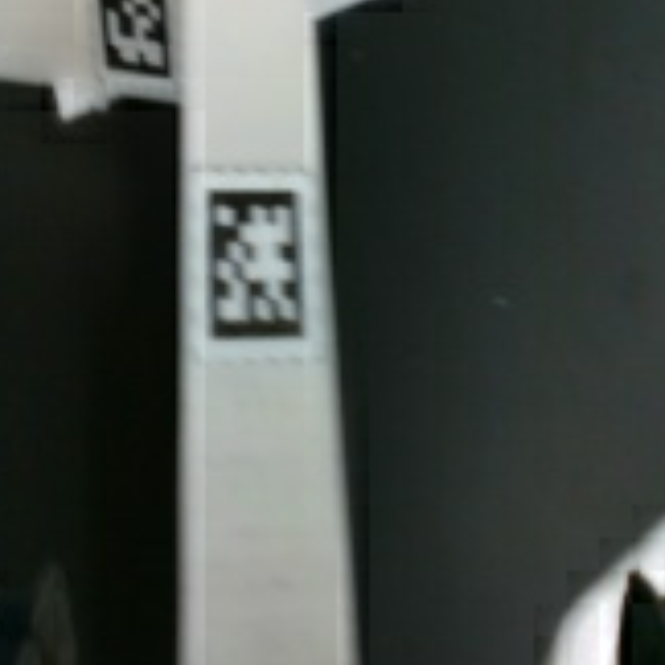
**Question:** Can you tell me which is farther away, the spot at pixel <437, 502> or the long white leg at <256, 342>?
**Answer:** the spot at pixel <437, 502>

**Question:** If you measured straight from the long white leg at <256, 342> to the spot at pixel <535, 630> with a ruler, what would you get?
**Answer:** 7.8 centimeters

**Question:** The spot at pixel <662, 26> is further than the spot at pixel <535, 630> by how much?
**Answer:** 9.6 centimeters

**Question:** How far off is the spot at pixel <502, 580> from whoever took this picture?
**Answer:** 15.9 centimeters

**Question:** How far is the spot at pixel <84, 564> from me, looking through this camera?
**Answer:** 14.7 centimeters

**Question:** camera-to-spot at pixel <392, 260> minus camera-to-spot at pixel <104, 478>?
**Answer:** 3.7 centimeters

**Question:** Estimate the true distance between the spot at pixel <437, 502> and the spot at pixel <662, 26>.
**Answer:** 16.0 centimeters

